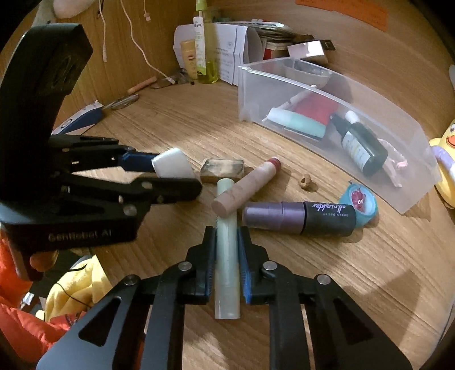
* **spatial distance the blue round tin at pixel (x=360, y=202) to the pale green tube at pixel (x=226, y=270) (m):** 0.13
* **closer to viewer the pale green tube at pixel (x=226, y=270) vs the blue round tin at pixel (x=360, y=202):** pale green tube
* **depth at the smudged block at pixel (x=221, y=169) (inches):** 6
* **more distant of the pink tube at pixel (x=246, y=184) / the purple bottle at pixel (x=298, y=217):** pink tube
